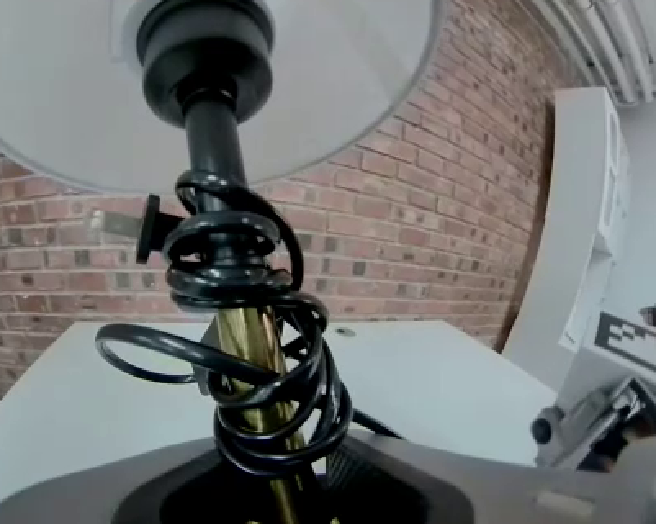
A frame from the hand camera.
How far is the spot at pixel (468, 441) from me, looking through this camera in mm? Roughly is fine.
337

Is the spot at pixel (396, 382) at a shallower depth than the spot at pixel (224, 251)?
No.

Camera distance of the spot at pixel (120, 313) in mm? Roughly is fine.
483

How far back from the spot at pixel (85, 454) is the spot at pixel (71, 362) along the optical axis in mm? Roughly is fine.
137

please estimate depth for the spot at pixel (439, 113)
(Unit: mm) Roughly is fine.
754

